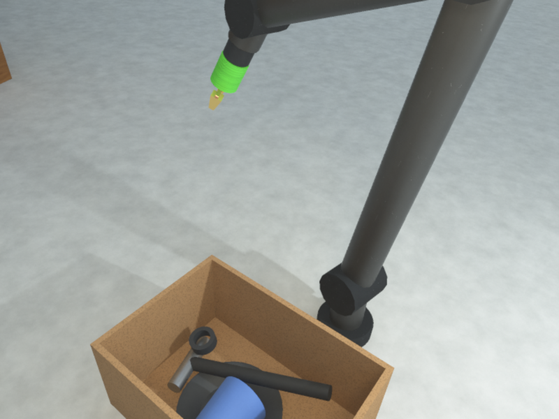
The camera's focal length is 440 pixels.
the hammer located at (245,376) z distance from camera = 0.744 meters.
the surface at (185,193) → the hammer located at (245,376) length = 0.659 meters.
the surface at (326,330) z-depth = 0.701 meters.
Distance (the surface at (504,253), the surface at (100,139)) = 1.309 meters.
